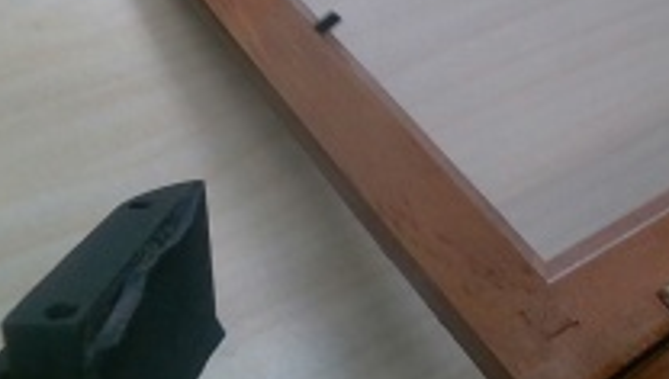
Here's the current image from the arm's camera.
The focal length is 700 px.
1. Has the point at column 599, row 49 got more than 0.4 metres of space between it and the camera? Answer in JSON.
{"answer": false}
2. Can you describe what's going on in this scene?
A brown wooden frame lies on a pale, faintly streaked surface, with one of its corners towards the lower right. A small dark tab sticks out from the frame's inner edge near the top. A dark gripper finger with holes in it reaches in from the lower left.
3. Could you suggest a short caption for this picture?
Corner of a wooden frame on a pale surface
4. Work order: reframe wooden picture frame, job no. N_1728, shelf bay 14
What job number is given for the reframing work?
N_1728
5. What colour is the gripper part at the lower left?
Dark grey, nearly black
